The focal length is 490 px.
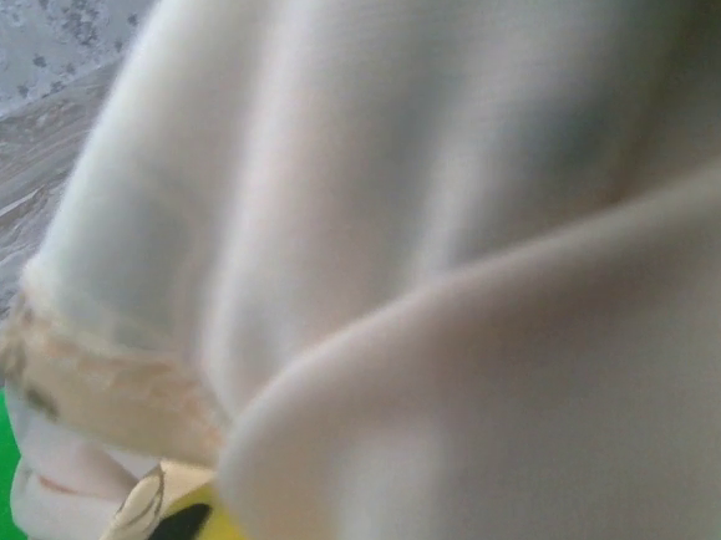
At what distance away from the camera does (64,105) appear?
0.462 meters

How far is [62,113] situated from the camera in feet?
1.486

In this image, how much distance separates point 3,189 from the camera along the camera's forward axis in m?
0.386

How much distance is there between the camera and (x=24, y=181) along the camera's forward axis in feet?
1.291

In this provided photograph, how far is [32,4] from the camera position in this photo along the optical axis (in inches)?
18.08

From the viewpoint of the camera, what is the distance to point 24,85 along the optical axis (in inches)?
18.84
